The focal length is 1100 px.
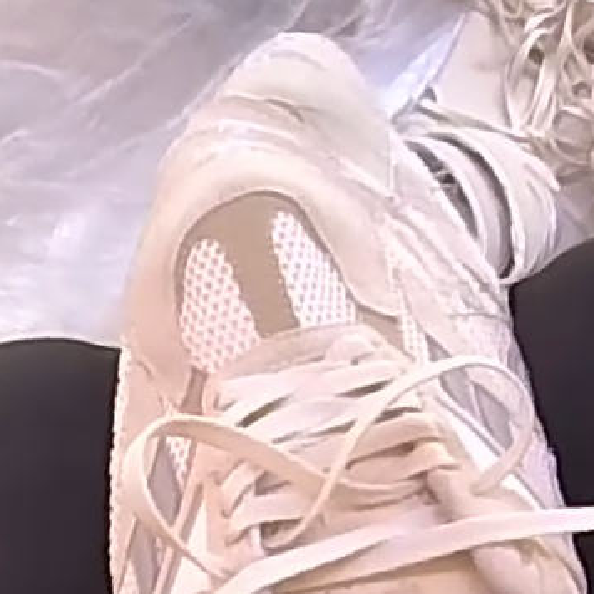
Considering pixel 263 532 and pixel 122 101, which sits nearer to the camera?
pixel 263 532

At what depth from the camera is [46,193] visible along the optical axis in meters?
0.65

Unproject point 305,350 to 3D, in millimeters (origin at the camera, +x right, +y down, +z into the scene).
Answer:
(3, 17, 339)

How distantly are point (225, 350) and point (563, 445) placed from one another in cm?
12.7

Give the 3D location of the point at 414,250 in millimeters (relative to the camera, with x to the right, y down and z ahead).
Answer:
(44, -17, 409)

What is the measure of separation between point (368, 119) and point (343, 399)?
6.74 inches

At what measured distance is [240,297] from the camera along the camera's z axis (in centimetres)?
34.9

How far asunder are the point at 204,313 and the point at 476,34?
23.86 inches

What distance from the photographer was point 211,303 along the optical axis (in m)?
0.35

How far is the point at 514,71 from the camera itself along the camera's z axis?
2.847 feet

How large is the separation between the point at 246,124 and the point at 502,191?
34.6 centimetres

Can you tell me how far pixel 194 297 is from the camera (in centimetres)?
35.6

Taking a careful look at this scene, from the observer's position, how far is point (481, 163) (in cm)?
75.4

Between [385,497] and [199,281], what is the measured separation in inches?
3.69

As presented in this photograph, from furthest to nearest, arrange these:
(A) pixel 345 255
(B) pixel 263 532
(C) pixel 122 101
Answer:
(C) pixel 122 101 > (A) pixel 345 255 > (B) pixel 263 532

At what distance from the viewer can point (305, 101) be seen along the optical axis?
447 millimetres

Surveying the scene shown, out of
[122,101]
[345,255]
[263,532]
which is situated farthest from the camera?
[122,101]

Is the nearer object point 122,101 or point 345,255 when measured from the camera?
point 345,255

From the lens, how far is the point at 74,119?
64.5 cm

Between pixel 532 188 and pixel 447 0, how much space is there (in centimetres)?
20.8

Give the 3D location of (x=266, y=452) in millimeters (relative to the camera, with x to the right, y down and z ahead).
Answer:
(-8, 44, 312)

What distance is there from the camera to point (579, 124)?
0.83m
